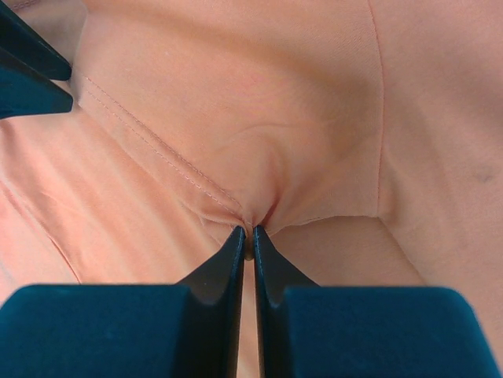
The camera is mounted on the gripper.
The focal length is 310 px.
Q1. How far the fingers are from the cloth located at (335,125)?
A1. approx 6 centimeters

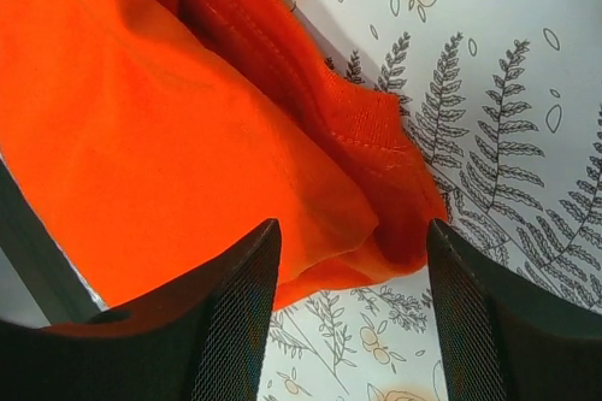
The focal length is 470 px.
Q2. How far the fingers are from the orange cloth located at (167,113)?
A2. approx 8 centimeters

